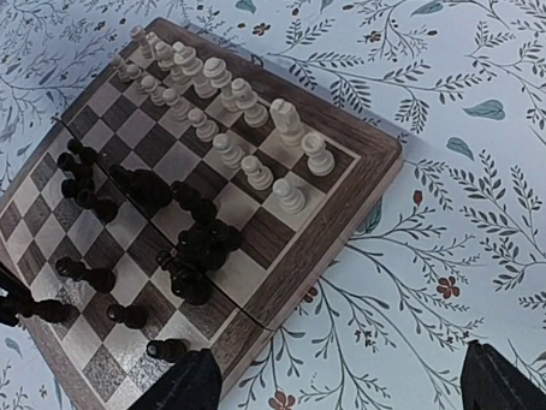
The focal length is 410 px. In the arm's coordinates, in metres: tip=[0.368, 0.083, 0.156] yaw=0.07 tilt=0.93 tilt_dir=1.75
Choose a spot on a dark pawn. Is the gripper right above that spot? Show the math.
Dark pawn: pixel (99, 278)
Where the gripper would land: (376, 363)
Offset right in the image ~ -0.178 m
Offset up in the image ~ 0.047 m
Image right, in the arm's axes = (cos(yaw), sin(yaw)) = (cos(0.07), sin(0.07)) = (0.998, 0.070)
Image up, in the arm's axes = (-sin(yaw), cos(yaw)) = (-0.070, 0.998)
Move = offset right * image right + offset up * image up = -0.178 * (0.998, 0.070) + 0.047 * (-0.070, 0.998) = (-0.181, 0.034) m
New position = tip + move = (0.368, 0.083) + (-0.181, 0.034) = (0.187, 0.117) m
Length of the move = sqrt((-0.181)**2 + 0.034**2) = 0.184 m
Lined up (within 0.02 m)? 0.184 >= 0.02, so no
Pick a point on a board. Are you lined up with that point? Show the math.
Board: pixel (35, 226)
Where the gripper would land: (376, 363)
Offset right in the image ~ -0.279 m
Offset up in the image ~ 0.090 m
Image right, in the arm's axes = (cos(yaw), sin(yaw)) = (cos(0.07), sin(0.07)) = (0.998, 0.070)
Image up, in the arm's axes = (-sin(yaw), cos(yaw)) = (-0.070, 0.998)
Move = offset right * image right + offset up * image up = -0.279 * (0.998, 0.070) + 0.090 * (-0.070, 0.998) = (-0.285, 0.070) m
New position = tip + move = (0.368, 0.083) + (-0.285, 0.070) = (0.083, 0.153) m
Length of the move = sqrt((-0.285)**2 + 0.070**2) = 0.293 m
Lined up (within 0.02 m)? 0.293 >= 0.02, so no
